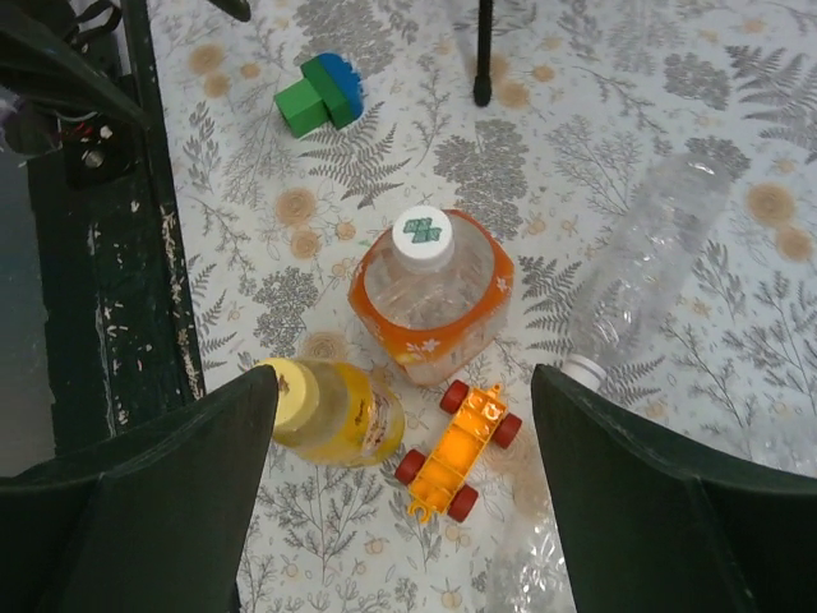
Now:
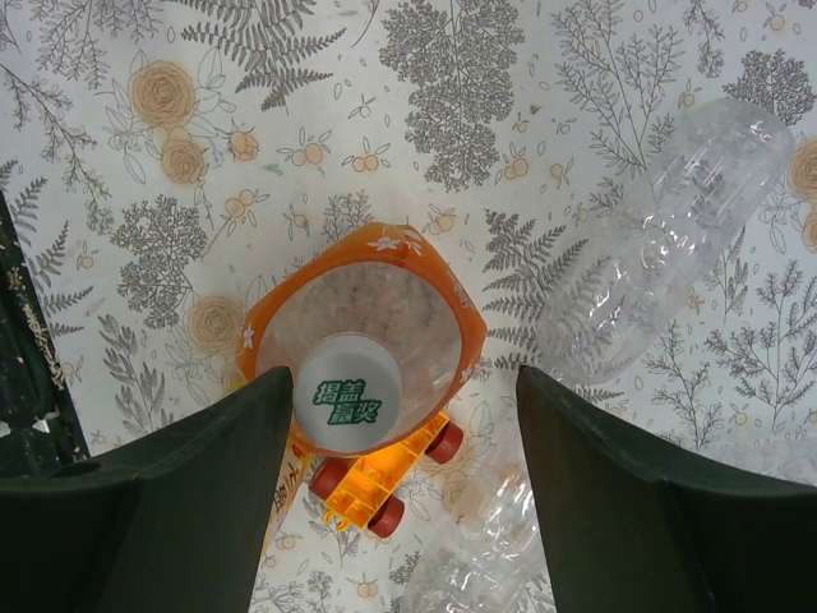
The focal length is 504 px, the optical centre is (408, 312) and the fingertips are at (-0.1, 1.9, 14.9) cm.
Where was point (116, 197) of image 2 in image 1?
[259, 270]
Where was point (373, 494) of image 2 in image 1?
[449, 481]
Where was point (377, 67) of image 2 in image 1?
[432, 176]
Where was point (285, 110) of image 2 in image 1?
[372, 207]
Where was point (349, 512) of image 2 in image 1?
[430, 499]
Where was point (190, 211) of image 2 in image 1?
[308, 275]
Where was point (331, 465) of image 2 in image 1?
[410, 454]
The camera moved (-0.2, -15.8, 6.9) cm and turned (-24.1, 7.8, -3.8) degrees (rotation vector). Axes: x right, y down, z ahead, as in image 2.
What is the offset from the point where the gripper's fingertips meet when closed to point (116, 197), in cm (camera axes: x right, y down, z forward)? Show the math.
In image 1: (259, 270)
Lens distortion: small
With the camera's turn undone = (259, 270) rotated by (24.1, -7.8, 3.8) degrees = (163, 9)
Disparity in y = 9 - 197 = -188 px
Pixels from centre = 9 - 312 = -303 px
Depth = (focal length · move down - pixels from centre · move ahead) / disparity = (504 · (-15.8) - (-303) · 6.9) / (-188) = (-7963.2 - (-2090.7)) / (-188) = -5872.5 / (-188) = 31.2 cm
Right of the camera ≈ -18.3 cm
Down from the camera ≈ -7.2 cm
From the fingertips = (right, down, depth) - fingertips = (-18.3, -7.2, 31.2) - (-0.1, 1.9, 14.9) = (-18.2, -9.1, 16.3) cm
Is that point where the fingertips would close? no
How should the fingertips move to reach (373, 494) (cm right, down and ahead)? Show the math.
In image 1: (449, 481)
Lens distortion: small
With the camera's turn undone = (449, 481) rotated by (24.1, -7.8, 3.8) degrees = (375, 263)
Disparity in y = 263 - 494 = -231 px
Pixels from centre = 263 - 312 = -49 px
Depth = (focal length · move down - pixels from centre · move ahead) / disparity = (504 · (-15.8) - (-49) · 6.9) / (-231) = (-7963.2 - (-338.1)) / (-231) = -7625.1 / (-231) = 33.0 cm
Right of the camera = (x - centre x) · depth / focal length = (373 - 408) · 33.0 / 504 = -2.3 cm
Down from the camera = (y - centre y) · depth / focal length = (494 - 312) · 33.0 / 504 = 11.9 cm
From the fingertips = (right, down, depth) - fingertips = (-2.3, 11.9, 33.0) - (-0.1, 1.9, 14.9) = (-2.2, 10.0, 18.1) cm
Is that point where the fingertips would close? no
